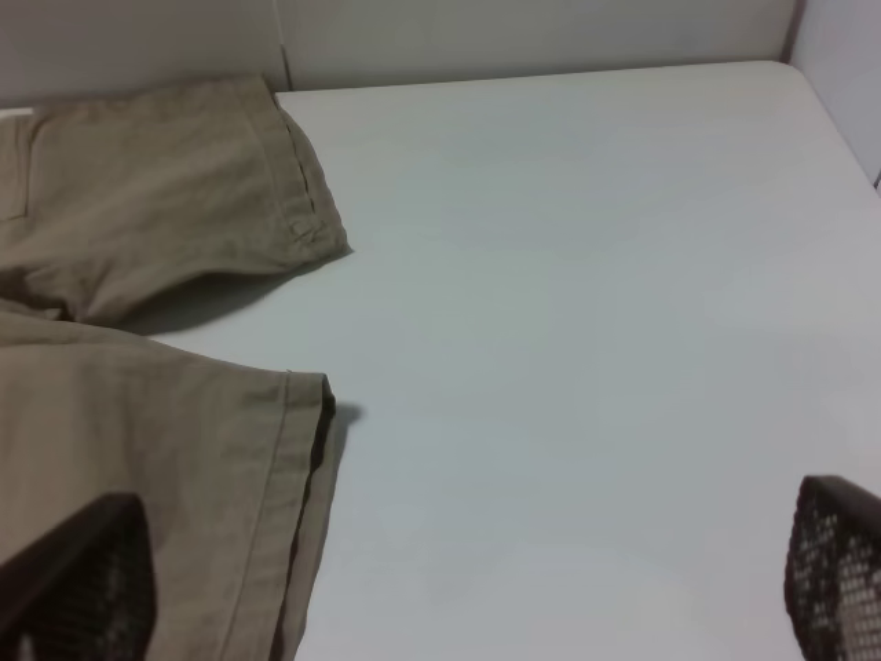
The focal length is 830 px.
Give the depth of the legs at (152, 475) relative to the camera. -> 42.2 cm.
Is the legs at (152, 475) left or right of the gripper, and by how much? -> 14.7 cm to the left.
